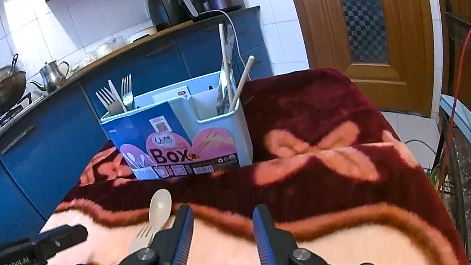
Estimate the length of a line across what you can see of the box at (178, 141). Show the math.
Real size ~ 12.8 cm
Endpoints: (164, 87), (187, 175)
Size in pixels = sqrt((187 - 164)**2 + (175 - 87)**2) = 91 px
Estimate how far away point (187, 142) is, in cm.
27.3
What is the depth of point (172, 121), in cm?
25.4
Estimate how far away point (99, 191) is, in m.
0.35
